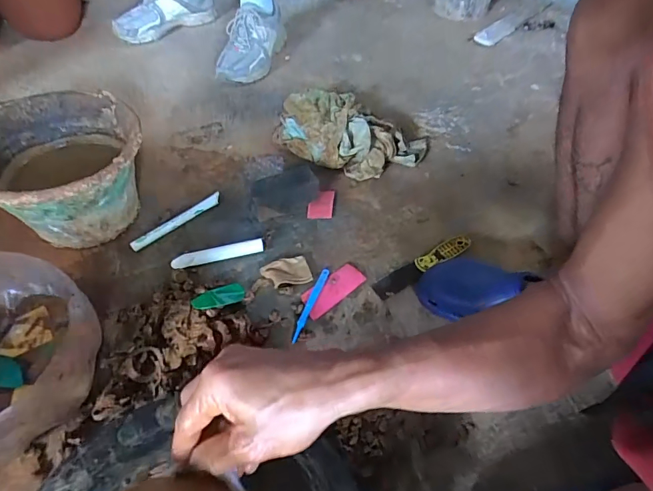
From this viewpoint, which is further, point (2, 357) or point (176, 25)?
point (176, 25)

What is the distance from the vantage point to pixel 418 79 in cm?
105.3

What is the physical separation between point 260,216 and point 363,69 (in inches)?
21.22

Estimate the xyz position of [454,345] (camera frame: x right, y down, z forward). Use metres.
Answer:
(0.100, 0.078, 0.330)

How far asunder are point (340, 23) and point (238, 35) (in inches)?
14.96

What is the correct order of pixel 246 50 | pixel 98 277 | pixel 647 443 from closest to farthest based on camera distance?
1. pixel 647 443
2. pixel 98 277
3. pixel 246 50

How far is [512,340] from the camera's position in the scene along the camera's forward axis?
33.6 centimetres

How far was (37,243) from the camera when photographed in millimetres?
694

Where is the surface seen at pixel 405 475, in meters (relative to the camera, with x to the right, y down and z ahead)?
(0.094, 0.275, 0.506)

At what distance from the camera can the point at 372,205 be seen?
0.787 m

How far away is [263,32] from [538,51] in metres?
0.726

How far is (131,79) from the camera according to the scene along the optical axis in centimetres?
107.2

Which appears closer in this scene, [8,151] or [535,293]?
[535,293]

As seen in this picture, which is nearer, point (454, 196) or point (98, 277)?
point (98, 277)

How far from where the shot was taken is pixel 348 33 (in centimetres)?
124.4

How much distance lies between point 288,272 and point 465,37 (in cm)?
89.8

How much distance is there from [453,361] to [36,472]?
0.502 m

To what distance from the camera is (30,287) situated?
23.52 inches

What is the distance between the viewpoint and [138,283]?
66.3cm

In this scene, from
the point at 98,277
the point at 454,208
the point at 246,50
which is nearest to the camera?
the point at 98,277

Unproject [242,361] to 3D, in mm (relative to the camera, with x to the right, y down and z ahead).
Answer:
(-60, 83, 304)

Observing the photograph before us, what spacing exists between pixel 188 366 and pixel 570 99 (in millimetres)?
533

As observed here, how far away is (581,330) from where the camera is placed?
1.154 ft
